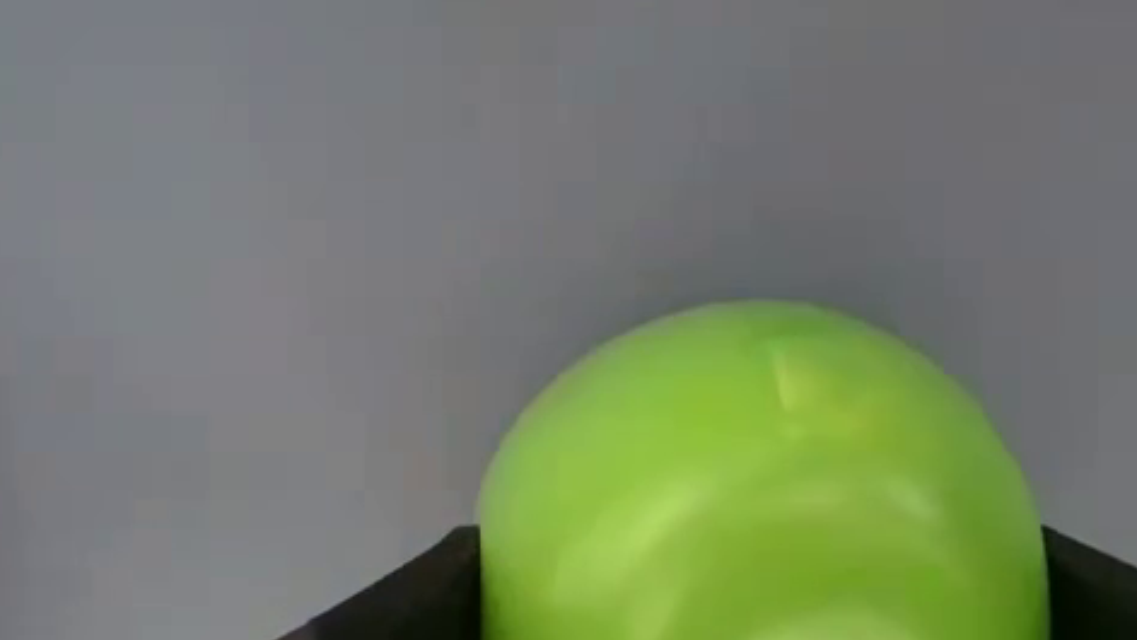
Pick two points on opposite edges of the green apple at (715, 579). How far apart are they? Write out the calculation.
Actual span ≈ 6.1 cm
Endpoints: (484, 579), (1044, 579)
Span in pixels = 1044 - 484 = 560 px
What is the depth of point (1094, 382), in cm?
13.0
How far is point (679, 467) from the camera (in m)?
0.076
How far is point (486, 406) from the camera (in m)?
0.138
